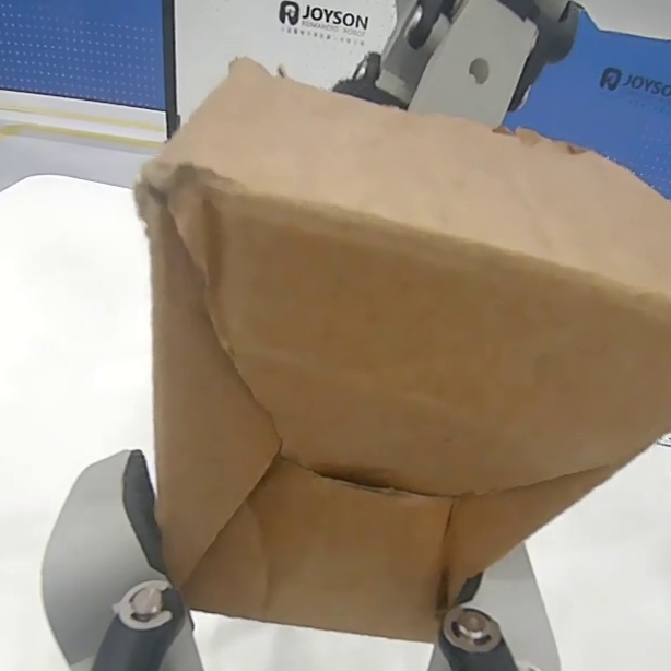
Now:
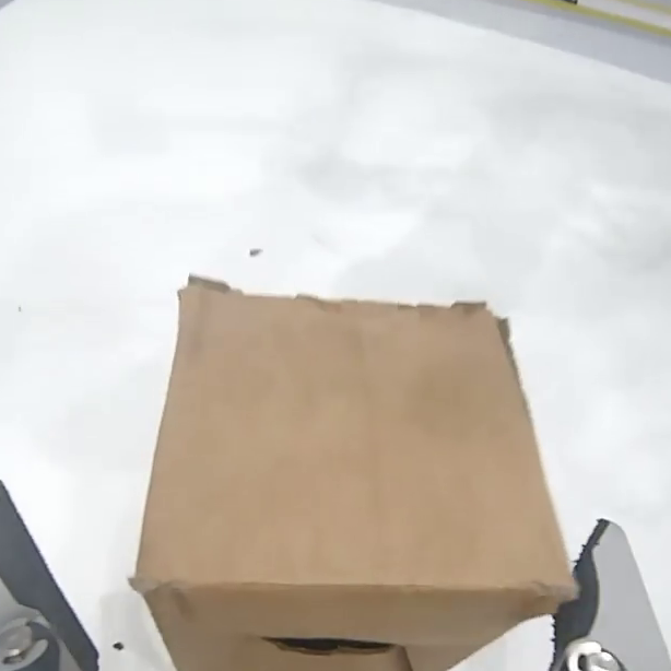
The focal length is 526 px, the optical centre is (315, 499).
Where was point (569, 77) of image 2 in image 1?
hidden
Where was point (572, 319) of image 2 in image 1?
hidden
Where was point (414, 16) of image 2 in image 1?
hidden
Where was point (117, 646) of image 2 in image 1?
out of view
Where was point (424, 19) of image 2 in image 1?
hidden
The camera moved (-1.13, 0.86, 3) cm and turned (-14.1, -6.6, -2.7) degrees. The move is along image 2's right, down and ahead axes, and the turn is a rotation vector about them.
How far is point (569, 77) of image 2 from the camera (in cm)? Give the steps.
Match in image 1: hidden, so can't triangulate
Depth by eye ≈ 40.0 cm
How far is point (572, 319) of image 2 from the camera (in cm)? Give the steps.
Match in image 1: hidden, so can't triangulate
Depth by eye ≈ 25.8 cm
